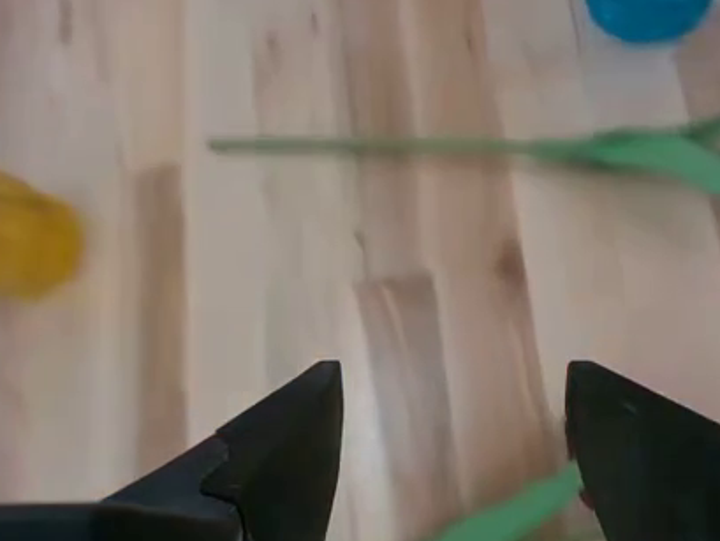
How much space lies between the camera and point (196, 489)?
0.061 metres

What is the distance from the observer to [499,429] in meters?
0.248

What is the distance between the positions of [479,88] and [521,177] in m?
0.053

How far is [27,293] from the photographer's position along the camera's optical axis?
321mm

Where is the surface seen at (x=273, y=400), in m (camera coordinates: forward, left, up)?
(0.088, 0.013, -0.020)

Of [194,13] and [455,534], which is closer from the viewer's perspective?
[455,534]

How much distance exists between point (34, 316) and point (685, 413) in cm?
33.3

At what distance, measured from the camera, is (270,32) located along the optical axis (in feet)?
1.092

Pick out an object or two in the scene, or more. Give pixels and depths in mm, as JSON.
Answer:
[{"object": "green leaf", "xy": [486, 536], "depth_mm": 238}]

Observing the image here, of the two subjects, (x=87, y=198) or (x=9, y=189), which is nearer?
(x=9, y=189)

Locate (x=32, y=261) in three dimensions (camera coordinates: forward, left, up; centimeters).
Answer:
(30.6, 16.8, 0.4)

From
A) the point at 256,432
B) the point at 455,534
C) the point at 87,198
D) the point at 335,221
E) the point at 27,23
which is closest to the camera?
the point at 256,432

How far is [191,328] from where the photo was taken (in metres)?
0.298

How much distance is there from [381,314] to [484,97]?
0.402ft

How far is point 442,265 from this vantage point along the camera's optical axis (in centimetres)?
27.4

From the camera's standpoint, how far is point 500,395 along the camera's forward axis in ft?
0.827

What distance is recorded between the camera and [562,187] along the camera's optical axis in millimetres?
268

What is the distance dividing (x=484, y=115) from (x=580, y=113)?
0.152 feet
